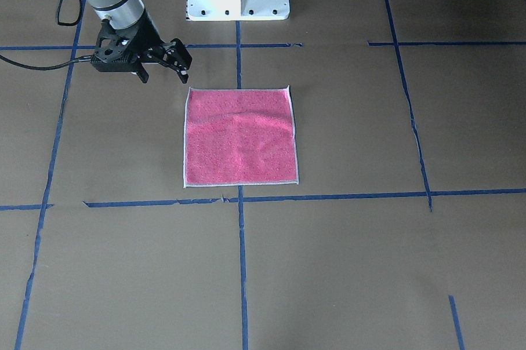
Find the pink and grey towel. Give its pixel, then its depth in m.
(232, 137), 0.887 m
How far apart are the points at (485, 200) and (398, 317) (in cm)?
31.9
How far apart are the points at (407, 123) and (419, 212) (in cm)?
21.3
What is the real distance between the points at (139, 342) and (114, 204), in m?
0.268
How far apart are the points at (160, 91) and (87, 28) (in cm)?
26.9
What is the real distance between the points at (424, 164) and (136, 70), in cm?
64.5
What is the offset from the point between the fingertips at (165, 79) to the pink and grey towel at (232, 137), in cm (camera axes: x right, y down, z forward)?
13.7, 11.9, 4.6
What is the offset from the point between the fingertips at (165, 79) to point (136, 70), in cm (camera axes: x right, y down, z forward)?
-5.0, -1.2, -3.2
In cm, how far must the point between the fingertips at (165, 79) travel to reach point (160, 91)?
9.9
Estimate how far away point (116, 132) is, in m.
0.883
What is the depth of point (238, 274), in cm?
77.2
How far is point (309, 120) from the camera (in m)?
0.917
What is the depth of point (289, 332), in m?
0.734
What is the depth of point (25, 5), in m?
1.018
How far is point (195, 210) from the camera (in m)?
0.818
